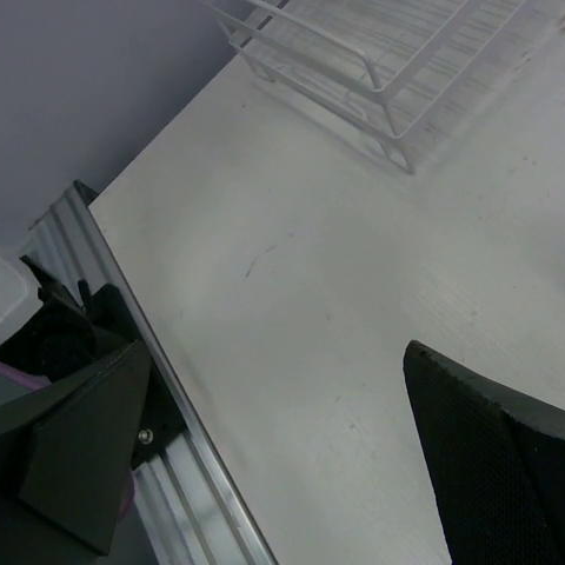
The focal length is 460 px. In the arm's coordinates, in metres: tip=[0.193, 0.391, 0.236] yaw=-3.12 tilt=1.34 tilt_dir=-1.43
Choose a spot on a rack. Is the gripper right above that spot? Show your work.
Rack: at (351, 47)
Going straight down, the gripper lands at: (418, 432)
Gap right in the image ≈ 0.015 m, after correcting for the viewing angle (in raw pixels, the point is left of the landing spot)
Gap up in the image ≈ 0.225 m
Image right, in the arm's axes = (cos(yaw), sin(yaw)) = (cos(-3.12), sin(-3.12)) = (-1.000, -0.022)
Image up, in the arm's axes = (-sin(yaw), cos(yaw)) = (0.022, -1.000)
Move = gap right × image right + gap up × image up = 0.015 × (-1.000, -0.022) + 0.225 × (0.022, -1.000) = (-0.010, -0.225) m
New position = tip + move = (0.193, 0.391) + (-0.010, -0.225) = (0.183, 0.166) m
Distance to move = √((-0.010)² + (-0.225)²) = 0.225 m
Lined up (within 0.02 m)? 0.225 ≥ 0.02, so no
